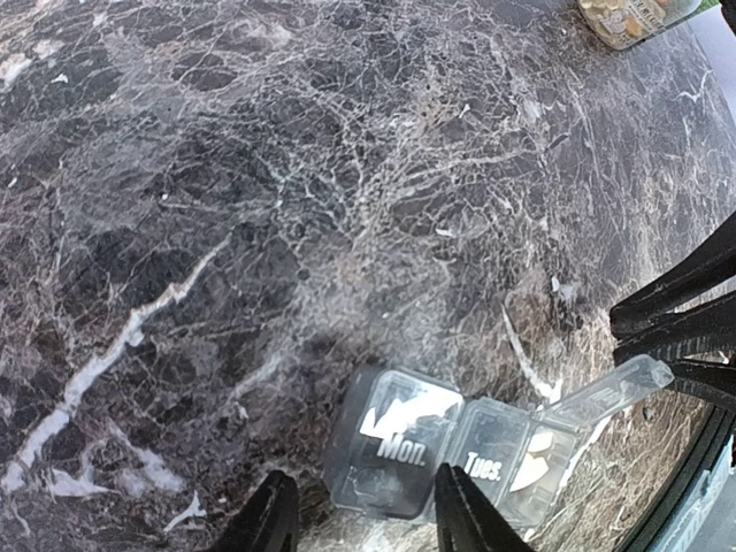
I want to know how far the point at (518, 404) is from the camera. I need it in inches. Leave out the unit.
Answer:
5.3
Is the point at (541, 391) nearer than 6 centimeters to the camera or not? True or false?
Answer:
false
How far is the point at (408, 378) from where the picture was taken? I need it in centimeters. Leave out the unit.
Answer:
9.5
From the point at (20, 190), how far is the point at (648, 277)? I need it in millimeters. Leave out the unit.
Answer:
273
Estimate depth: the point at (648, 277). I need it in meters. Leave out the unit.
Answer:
0.175
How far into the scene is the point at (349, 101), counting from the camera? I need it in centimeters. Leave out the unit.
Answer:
12.0
